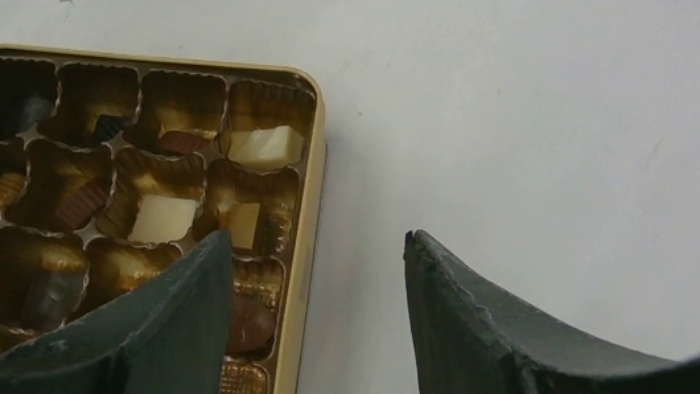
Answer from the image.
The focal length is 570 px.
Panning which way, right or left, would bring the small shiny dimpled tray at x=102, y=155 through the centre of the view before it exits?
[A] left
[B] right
A

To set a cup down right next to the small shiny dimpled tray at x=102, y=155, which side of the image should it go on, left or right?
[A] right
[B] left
B

